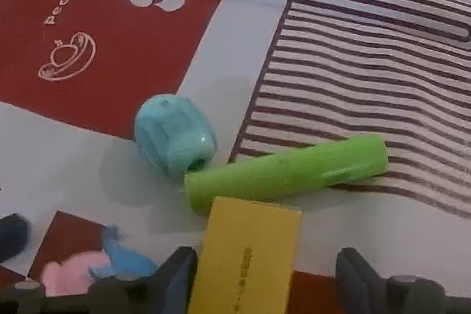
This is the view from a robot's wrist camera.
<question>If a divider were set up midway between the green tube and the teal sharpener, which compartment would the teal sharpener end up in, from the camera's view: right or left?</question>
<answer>left</answer>
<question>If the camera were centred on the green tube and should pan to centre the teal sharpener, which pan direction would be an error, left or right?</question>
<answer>right</answer>
